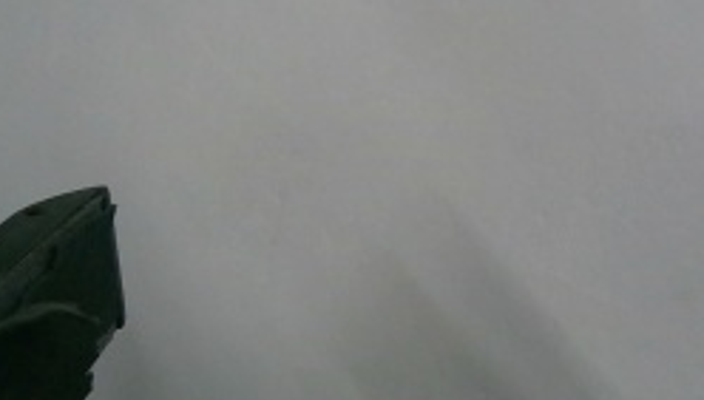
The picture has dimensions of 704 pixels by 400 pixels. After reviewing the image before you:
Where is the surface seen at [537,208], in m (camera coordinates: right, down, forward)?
(0.046, 0.002, 0.153)

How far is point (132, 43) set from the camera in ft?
0.572

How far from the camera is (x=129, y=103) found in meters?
0.168

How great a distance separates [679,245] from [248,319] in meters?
0.105

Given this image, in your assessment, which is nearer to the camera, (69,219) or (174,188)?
(69,219)

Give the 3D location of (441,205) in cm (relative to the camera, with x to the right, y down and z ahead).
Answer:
(2.2, 0.1, 15.4)

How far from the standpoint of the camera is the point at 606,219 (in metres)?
0.151

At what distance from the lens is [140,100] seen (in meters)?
0.168

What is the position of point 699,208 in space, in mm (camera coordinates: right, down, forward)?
(86, 2, 151)

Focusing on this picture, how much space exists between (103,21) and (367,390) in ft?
0.415

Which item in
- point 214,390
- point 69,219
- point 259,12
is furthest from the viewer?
point 259,12

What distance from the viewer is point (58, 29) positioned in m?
0.177

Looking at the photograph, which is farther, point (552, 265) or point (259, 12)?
point (259, 12)

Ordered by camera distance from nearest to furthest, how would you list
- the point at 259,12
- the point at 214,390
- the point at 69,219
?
the point at 69,219
the point at 214,390
the point at 259,12

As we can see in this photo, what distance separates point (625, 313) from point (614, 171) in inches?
1.41

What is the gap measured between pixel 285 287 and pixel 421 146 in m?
0.050

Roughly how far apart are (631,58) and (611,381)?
0.284 ft

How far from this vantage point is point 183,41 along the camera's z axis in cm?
17.4

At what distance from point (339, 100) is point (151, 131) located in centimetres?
5.1

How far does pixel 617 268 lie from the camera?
147 mm

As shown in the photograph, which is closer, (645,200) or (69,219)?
(69,219)

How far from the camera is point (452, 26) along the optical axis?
0.172 metres

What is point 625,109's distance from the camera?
0.529 feet
